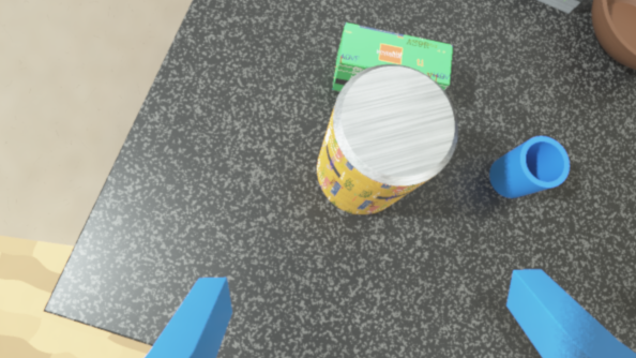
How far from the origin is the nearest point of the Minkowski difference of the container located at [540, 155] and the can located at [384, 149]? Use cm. 8 cm
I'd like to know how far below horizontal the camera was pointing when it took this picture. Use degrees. 75°
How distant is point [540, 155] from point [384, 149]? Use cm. 18 cm
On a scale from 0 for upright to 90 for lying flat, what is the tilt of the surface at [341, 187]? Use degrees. 0°
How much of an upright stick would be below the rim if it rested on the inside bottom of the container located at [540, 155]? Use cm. 4 cm
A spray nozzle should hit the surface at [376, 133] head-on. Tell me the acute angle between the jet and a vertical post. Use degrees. 0°
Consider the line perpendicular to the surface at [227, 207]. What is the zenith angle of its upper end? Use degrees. 0°
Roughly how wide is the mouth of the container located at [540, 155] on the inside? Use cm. 3 cm
